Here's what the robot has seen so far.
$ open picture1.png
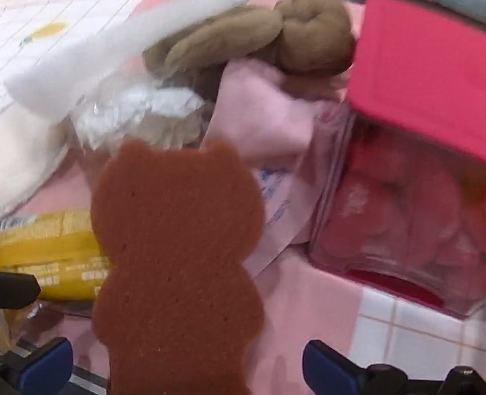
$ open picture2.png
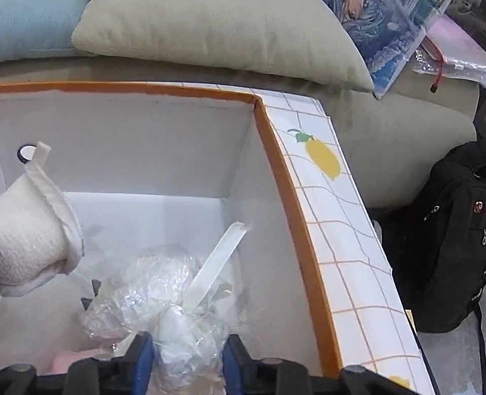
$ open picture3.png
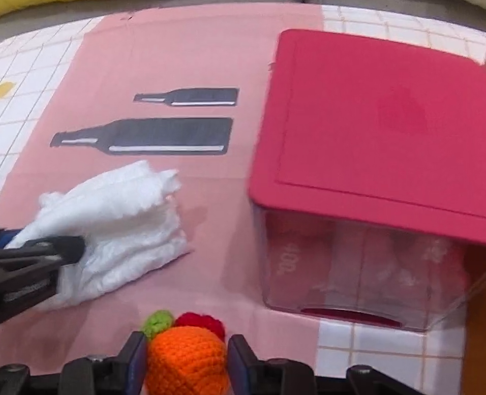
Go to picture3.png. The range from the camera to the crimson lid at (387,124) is 15 centimeters.
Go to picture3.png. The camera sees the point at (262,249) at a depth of 17 centimeters.
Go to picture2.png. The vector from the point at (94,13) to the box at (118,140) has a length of 28 centimeters.
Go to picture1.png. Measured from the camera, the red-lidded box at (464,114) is 13 centimeters away.
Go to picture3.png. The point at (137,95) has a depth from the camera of 35 centimeters.
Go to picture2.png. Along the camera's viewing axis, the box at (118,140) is 28 centimeters out.
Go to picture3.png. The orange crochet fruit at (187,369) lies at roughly 12 centimeters from the camera.
